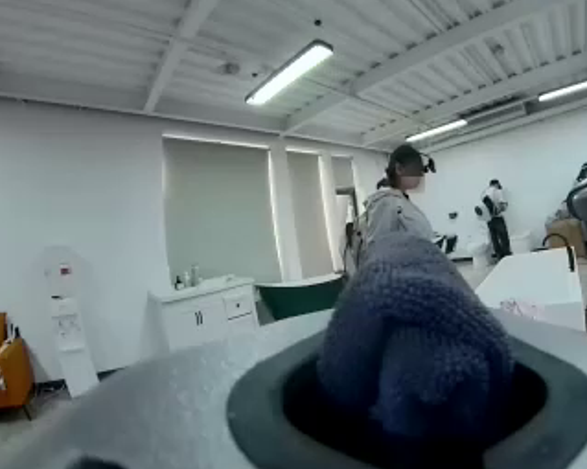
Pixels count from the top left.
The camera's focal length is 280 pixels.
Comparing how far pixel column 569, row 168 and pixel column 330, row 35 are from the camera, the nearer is pixel column 330, row 35.
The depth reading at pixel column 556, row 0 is 0.97 m.
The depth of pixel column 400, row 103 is 3.52 m.
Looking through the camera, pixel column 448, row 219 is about 4.99 m away.
